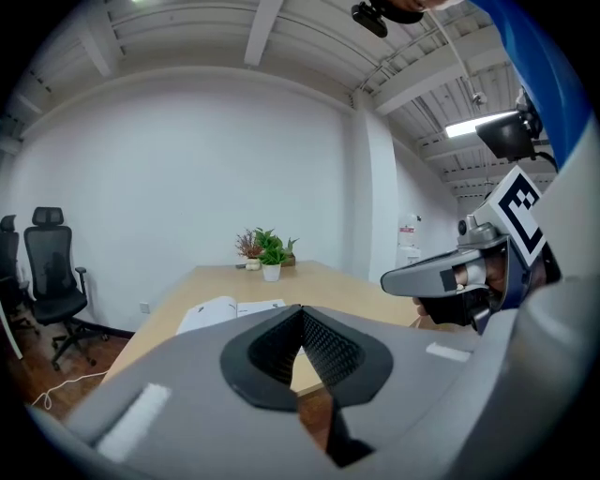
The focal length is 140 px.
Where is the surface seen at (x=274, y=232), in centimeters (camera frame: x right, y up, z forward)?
(-20.9, 5.2, 119.2)

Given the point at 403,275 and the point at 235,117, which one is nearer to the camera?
the point at 403,275

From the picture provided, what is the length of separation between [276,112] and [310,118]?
0.39 meters

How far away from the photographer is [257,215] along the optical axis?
3.694ft

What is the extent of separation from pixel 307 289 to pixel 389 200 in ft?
4.86

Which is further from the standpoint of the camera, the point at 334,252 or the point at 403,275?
the point at 334,252

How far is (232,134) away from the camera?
3.218 feet

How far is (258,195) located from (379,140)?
160.1 cm

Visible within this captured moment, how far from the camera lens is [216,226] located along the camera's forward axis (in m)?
1.00

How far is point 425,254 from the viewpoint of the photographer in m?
2.49

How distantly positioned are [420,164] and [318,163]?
2.89 m

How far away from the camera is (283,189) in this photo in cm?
120.5

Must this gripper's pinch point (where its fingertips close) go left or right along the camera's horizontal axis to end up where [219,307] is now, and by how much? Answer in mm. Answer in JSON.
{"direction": "left", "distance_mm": 258}

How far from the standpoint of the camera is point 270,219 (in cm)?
117.4

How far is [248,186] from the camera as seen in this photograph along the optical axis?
1.08 meters

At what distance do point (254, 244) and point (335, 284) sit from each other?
1.892ft

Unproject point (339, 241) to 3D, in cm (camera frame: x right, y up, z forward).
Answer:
(44.5, -3.6, 148.9)

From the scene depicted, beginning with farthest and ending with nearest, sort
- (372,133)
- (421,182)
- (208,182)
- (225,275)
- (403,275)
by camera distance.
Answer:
(421,182) > (372,133) > (208,182) > (225,275) > (403,275)

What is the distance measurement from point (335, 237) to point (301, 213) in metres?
0.46

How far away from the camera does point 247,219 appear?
1.09 metres

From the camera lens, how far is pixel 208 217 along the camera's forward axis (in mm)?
970

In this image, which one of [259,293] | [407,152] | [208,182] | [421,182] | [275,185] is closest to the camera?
[259,293]

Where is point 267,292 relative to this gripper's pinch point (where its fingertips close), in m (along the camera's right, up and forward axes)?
(-0.148, -0.196, 0.496)

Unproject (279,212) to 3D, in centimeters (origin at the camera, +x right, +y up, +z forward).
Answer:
(-16.3, 22.4, 120.4)

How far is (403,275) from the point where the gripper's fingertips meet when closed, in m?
0.10

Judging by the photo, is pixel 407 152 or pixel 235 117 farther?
pixel 407 152

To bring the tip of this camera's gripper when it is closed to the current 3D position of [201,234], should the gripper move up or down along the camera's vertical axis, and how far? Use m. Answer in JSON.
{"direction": "up", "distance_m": 0.078}
